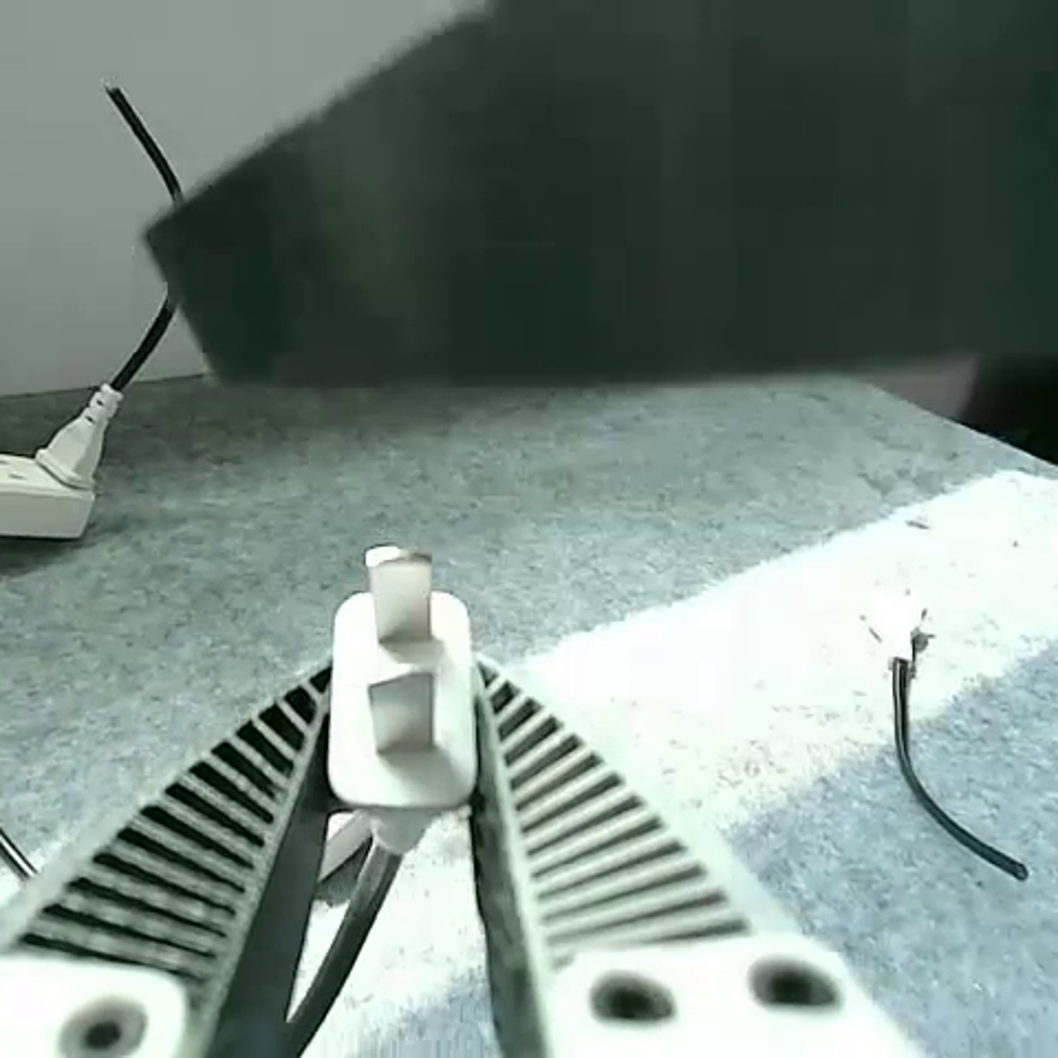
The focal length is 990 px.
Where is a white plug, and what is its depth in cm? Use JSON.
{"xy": [402, 754], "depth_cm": 11.3}
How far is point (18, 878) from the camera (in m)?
0.24
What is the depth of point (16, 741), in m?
0.28
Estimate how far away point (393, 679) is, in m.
0.11
